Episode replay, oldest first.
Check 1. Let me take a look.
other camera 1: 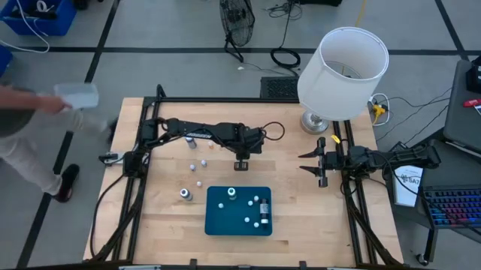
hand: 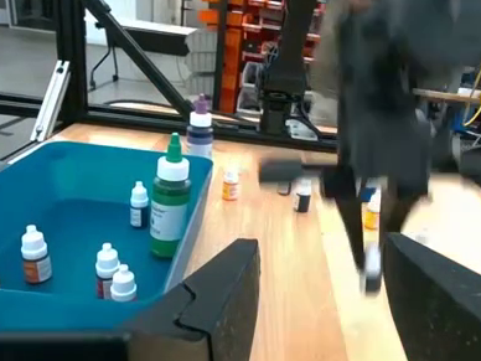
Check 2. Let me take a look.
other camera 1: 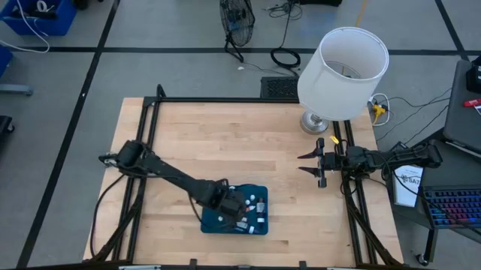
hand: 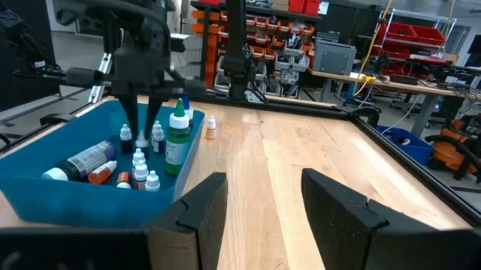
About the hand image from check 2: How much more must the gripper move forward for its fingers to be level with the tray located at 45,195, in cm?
10 centimetres
